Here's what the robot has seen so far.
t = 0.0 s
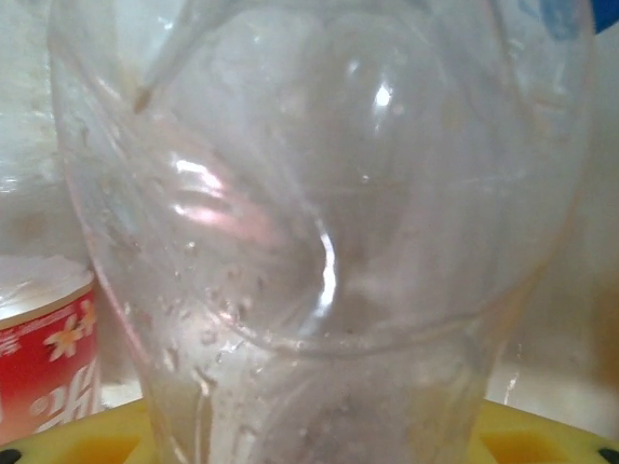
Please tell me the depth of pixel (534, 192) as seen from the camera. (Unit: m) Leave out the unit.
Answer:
0.109
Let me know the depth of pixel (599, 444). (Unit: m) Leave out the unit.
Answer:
0.064
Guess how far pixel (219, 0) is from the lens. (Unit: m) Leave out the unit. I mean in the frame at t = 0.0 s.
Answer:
0.108
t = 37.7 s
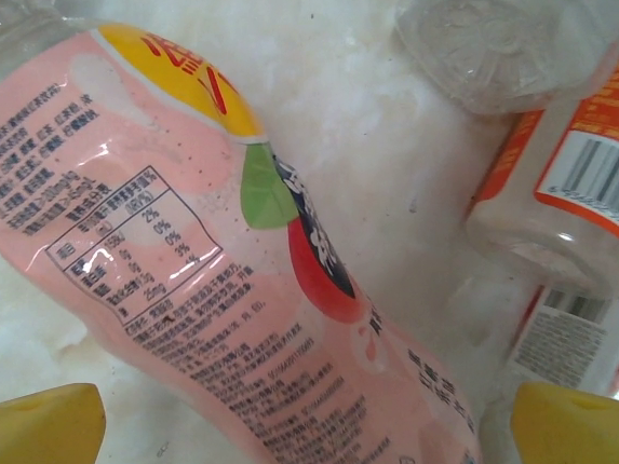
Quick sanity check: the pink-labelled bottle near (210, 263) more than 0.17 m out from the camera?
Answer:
no
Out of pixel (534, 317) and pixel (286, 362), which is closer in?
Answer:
pixel (286, 362)
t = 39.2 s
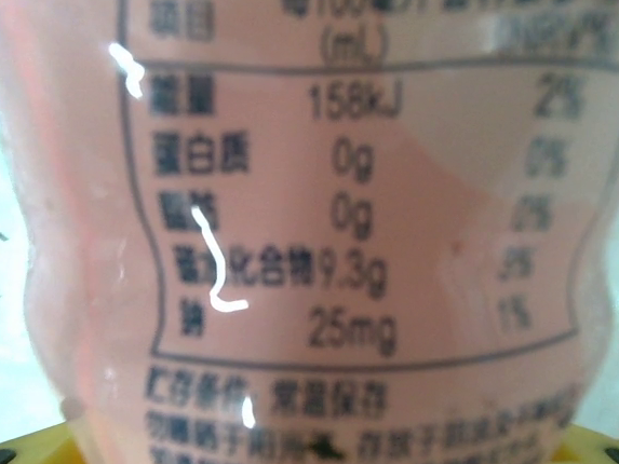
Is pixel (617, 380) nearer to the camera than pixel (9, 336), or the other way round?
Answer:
pixel (9, 336)
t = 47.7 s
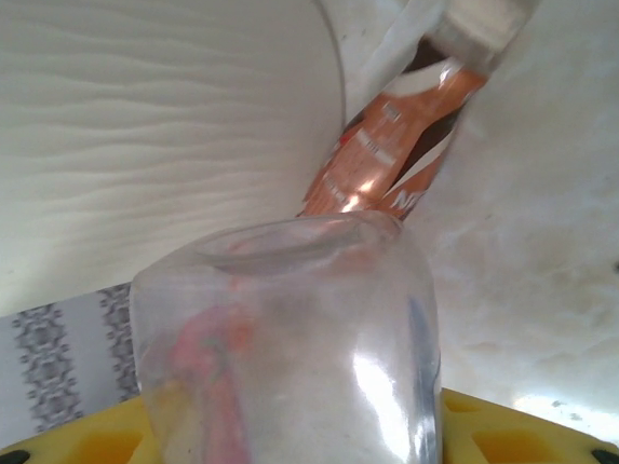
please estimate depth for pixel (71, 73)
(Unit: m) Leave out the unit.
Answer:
0.191
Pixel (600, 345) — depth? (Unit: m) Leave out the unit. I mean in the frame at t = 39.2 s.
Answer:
0.137
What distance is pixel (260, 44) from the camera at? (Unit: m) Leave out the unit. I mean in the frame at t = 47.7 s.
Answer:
0.255
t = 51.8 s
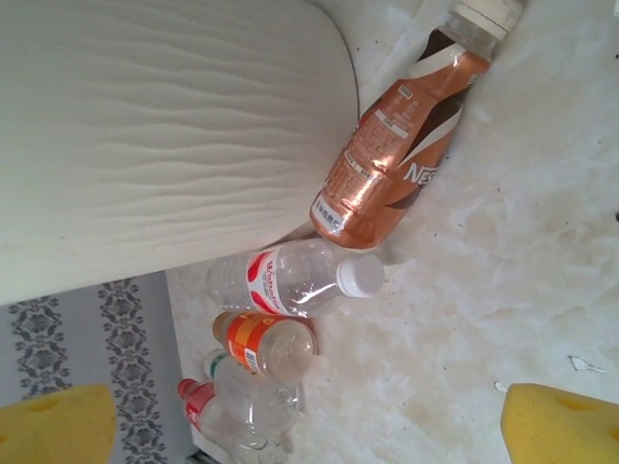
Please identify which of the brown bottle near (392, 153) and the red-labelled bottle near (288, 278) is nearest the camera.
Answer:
brown bottle
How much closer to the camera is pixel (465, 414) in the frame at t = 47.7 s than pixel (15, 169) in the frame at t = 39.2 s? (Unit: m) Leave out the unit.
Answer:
0.030
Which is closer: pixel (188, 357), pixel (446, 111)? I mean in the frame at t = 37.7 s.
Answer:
pixel (188, 357)
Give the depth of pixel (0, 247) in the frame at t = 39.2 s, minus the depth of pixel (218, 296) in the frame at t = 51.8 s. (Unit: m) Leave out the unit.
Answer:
-0.318
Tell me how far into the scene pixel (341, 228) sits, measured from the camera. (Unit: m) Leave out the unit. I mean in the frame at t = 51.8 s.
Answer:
0.271
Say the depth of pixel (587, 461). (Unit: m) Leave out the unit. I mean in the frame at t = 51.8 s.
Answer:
0.067
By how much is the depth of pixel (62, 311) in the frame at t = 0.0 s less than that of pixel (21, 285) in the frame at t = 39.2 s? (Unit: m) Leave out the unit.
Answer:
0.022
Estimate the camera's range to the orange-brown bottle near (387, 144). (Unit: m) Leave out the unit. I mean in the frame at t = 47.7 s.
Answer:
0.210
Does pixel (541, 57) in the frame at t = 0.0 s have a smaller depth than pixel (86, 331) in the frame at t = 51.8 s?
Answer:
yes
